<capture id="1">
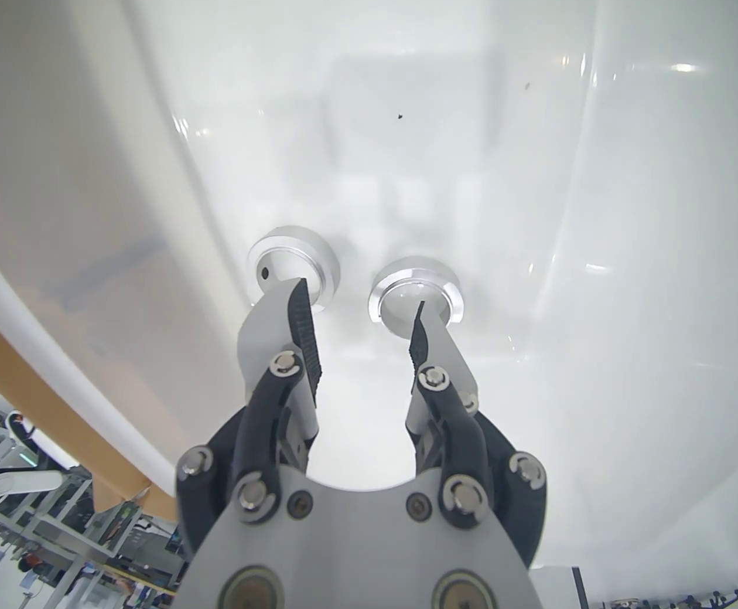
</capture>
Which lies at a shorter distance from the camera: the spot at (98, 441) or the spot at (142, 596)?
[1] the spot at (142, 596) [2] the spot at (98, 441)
2
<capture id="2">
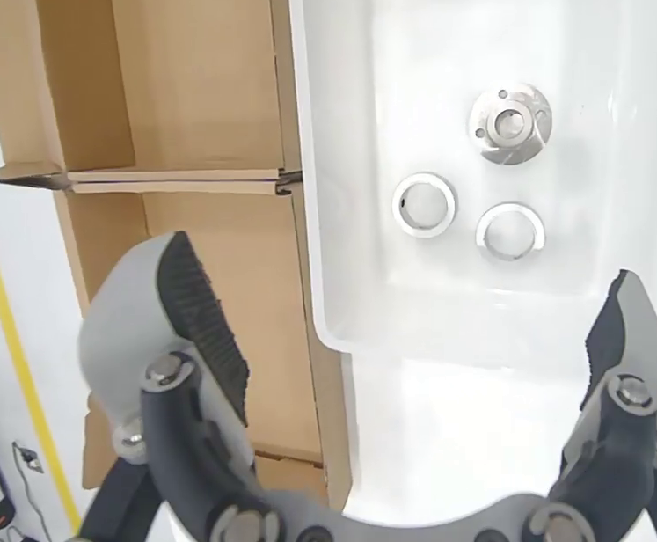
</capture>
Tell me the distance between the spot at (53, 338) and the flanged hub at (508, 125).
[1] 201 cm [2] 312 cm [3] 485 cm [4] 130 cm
1
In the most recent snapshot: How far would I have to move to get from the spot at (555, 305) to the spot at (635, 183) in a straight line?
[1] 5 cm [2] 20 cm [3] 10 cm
3
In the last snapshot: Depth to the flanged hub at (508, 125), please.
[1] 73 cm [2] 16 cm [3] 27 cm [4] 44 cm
3
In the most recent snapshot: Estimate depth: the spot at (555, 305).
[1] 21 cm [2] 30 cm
2
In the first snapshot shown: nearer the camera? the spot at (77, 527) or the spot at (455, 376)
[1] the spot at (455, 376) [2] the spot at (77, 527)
1
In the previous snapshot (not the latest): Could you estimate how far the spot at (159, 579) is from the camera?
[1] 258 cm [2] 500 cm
1
